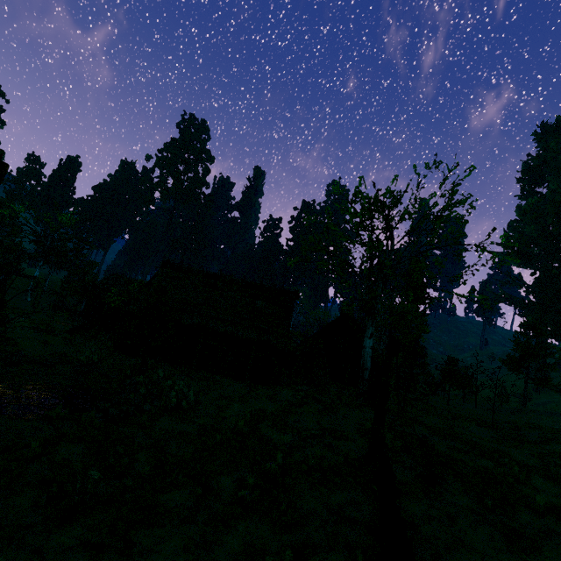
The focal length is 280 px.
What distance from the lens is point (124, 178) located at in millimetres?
77688

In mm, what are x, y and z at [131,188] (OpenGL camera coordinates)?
(-40753, 25365, -76938)

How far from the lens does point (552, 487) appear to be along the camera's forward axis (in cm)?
973

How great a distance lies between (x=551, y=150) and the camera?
60500mm

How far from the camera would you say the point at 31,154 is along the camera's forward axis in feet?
202

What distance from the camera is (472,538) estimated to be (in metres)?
5.80

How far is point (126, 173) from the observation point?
78250 millimetres

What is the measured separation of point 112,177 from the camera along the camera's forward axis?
250 ft

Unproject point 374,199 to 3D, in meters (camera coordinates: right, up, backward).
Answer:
(6.04, 5.19, -17.97)

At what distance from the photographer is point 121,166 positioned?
7769 centimetres

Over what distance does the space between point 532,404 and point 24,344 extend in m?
70.0

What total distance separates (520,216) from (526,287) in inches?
693

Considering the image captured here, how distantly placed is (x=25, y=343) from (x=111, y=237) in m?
66.2

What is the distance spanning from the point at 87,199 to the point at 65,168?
12.5 metres

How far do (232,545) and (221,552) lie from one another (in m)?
0.24

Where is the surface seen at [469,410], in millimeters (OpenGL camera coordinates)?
(22750, -15677, -33781)

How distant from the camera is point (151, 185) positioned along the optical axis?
70875 mm
